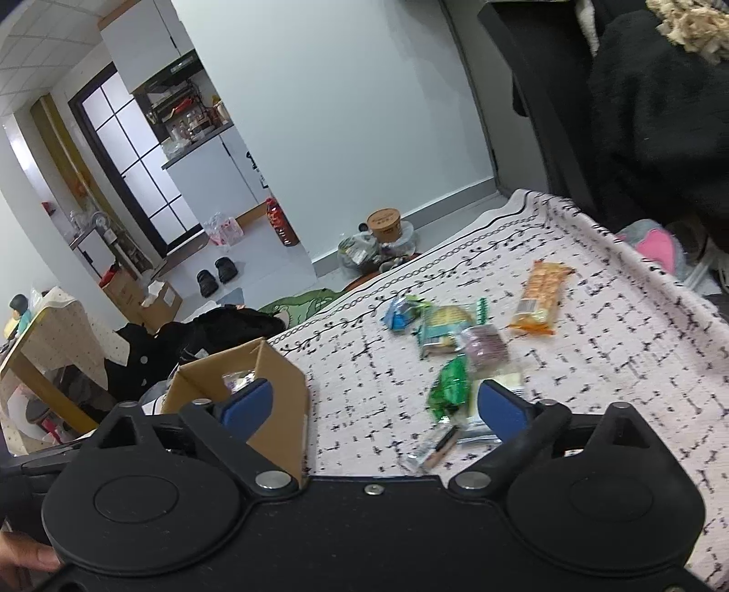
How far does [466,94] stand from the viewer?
3.931 ft

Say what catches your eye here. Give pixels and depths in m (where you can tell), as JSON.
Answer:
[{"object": "box", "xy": [278, 396]}, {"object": "orange packet", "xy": [540, 298], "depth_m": 0.316}, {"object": "biscuit packet", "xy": [442, 334], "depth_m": 0.347}, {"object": "green packet", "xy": [449, 387], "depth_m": 0.280}, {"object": "blue packet", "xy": [401, 314], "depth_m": 0.391}]

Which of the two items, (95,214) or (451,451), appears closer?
(451,451)

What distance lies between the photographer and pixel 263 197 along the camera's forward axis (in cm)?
238.3

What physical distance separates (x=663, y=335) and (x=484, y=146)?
1.341 m

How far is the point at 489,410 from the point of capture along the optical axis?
0.113 meters

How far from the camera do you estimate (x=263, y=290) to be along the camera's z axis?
5.276ft

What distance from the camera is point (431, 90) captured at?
1168mm

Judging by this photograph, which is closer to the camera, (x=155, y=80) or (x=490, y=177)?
(x=490, y=177)

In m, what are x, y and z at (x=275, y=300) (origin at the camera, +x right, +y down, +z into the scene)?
(-0.446, 0.007, 1.482)

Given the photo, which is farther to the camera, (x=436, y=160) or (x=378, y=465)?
(x=436, y=160)

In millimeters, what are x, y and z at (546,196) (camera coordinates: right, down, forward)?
(238, -142, 414)

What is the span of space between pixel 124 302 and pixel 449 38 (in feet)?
6.884

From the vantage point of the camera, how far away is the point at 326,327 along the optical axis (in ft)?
1.499

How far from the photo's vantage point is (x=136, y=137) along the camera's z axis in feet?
7.147

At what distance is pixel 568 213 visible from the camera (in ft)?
1.185

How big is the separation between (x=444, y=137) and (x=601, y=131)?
111.5 cm

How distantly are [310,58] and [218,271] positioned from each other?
1.274m
